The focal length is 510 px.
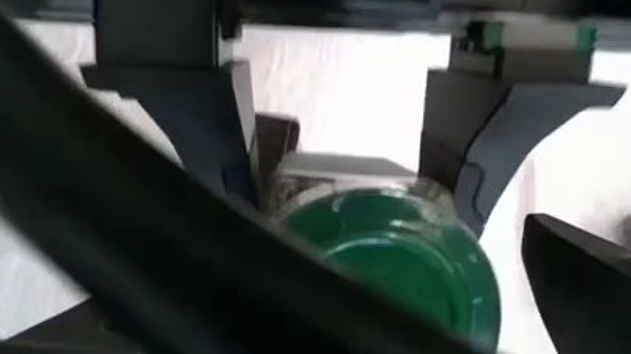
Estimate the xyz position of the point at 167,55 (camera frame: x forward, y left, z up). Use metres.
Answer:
(0.102, 0.029, 0.024)

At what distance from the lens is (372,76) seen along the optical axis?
396 millimetres

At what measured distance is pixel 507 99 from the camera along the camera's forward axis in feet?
0.361

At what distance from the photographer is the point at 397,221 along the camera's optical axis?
0.090 m

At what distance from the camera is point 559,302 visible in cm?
8.9

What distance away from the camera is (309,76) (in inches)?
15.52

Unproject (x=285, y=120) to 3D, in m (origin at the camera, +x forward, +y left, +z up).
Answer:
(0.301, 0.017, 0.034)

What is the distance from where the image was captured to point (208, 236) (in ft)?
0.150

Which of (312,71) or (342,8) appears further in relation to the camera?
(312,71)

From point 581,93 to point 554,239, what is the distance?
0.128 feet

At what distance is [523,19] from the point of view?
116mm

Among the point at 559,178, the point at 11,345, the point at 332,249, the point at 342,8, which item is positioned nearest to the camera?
the point at 11,345

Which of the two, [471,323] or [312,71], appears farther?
[312,71]

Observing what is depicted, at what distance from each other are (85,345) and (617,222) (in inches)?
16.15

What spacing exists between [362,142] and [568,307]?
30.4cm

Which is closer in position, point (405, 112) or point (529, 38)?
point (529, 38)

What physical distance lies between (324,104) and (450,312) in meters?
0.313

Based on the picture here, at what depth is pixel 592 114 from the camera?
395 millimetres

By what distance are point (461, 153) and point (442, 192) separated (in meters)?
0.011

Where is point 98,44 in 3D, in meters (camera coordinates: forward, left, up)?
(0.101, 0.043, 0.026)

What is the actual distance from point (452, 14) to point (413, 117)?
0.911ft

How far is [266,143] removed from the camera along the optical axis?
296 millimetres

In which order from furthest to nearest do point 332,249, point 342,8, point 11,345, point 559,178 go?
point 559,178
point 342,8
point 332,249
point 11,345
